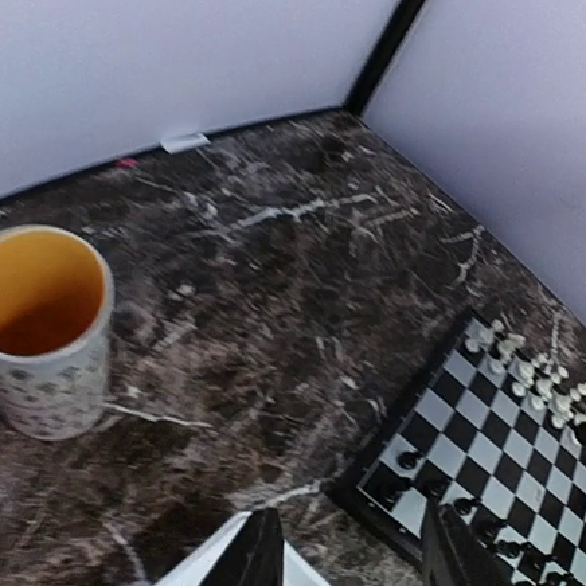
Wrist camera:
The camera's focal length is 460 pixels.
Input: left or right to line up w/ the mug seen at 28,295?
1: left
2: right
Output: 1
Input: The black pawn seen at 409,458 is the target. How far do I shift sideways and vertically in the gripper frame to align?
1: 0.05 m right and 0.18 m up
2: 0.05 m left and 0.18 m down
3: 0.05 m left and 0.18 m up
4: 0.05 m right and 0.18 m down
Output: 4
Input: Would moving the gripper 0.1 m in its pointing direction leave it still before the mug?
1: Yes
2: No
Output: 1
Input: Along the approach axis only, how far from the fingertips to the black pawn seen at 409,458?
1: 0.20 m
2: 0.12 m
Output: 1
